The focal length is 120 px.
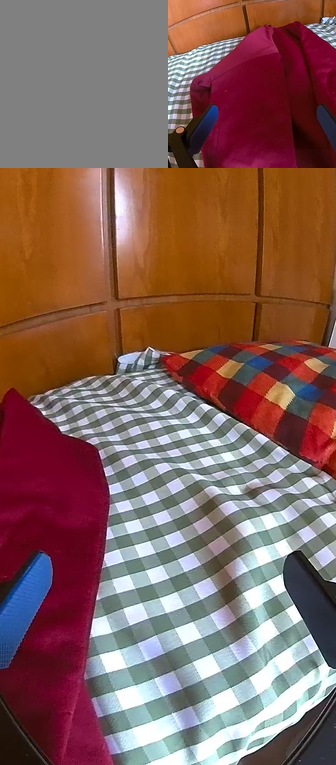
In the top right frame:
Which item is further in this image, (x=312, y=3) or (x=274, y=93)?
(x=312, y=3)

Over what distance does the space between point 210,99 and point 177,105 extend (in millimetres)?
135

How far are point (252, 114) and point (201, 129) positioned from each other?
0.105 meters

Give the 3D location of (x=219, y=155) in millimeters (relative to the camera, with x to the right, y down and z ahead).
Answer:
(-48, 101, 143)

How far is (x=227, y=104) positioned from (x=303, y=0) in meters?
0.532

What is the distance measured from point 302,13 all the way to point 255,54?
37.6 centimetres

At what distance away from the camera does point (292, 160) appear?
120 millimetres

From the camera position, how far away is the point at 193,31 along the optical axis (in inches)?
18.53

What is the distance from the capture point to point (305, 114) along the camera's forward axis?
17.6cm

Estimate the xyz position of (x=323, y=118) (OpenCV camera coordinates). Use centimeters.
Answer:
(5.9, 3.1, 8.7)

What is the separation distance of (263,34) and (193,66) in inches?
10.42

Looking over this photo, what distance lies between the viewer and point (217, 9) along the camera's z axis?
1.380ft

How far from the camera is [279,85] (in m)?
0.210

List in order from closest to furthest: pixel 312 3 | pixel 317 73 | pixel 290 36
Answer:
pixel 317 73
pixel 290 36
pixel 312 3

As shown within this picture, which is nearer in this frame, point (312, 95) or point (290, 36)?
point (312, 95)

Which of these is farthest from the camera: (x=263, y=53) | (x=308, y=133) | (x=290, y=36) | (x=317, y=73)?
(x=290, y=36)

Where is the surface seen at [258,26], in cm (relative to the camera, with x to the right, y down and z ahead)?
(2.3, -25.6, 49.4)

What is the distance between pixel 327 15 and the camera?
1.530 ft

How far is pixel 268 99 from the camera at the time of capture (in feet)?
0.631

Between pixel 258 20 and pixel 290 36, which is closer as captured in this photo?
pixel 290 36

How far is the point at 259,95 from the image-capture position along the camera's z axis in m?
0.202

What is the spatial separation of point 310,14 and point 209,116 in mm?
605

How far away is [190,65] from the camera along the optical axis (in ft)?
1.280
